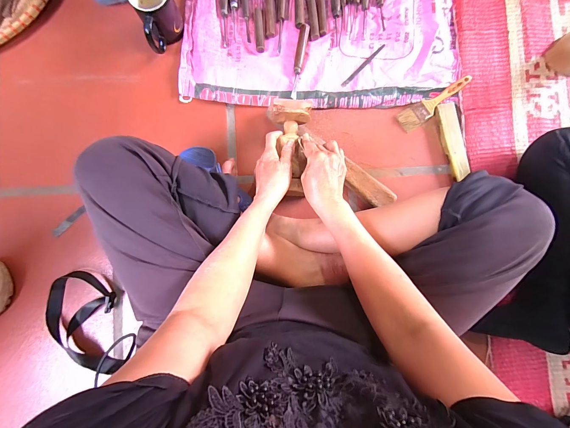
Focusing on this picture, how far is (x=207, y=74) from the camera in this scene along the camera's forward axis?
603 mm

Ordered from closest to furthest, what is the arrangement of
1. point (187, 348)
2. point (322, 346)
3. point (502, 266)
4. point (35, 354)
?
point (187, 348), point (322, 346), point (502, 266), point (35, 354)

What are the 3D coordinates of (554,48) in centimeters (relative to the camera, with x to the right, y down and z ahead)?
(60.5, -37.1, 60.8)

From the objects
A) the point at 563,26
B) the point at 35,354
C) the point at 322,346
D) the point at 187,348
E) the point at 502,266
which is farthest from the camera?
the point at 563,26

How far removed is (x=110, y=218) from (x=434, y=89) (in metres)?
0.687

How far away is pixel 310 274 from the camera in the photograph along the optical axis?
1.618ft

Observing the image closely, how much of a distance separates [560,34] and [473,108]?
0.283 meters

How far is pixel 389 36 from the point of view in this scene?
2.039 feet

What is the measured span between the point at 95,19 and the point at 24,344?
72.6cm

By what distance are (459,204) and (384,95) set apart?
0.322 metres

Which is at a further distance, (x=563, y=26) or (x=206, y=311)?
(x=563, y=26)

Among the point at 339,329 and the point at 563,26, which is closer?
the point at 339,329

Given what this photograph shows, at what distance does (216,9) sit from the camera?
61.6 cm

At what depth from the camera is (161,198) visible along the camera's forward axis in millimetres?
382

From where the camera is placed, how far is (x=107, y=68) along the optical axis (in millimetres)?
616

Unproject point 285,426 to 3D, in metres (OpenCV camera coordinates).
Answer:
(0.000, 0.155, 0.197)

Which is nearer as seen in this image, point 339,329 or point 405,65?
point 339,329

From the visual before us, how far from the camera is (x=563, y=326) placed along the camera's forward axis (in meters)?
0.521

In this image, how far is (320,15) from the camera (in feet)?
2.029

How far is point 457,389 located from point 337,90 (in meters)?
0.571

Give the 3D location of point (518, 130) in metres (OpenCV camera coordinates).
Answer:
(0.527, -0.189, 0.613)

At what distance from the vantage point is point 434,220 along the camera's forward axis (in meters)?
0.414

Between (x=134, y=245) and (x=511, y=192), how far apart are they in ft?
1.777
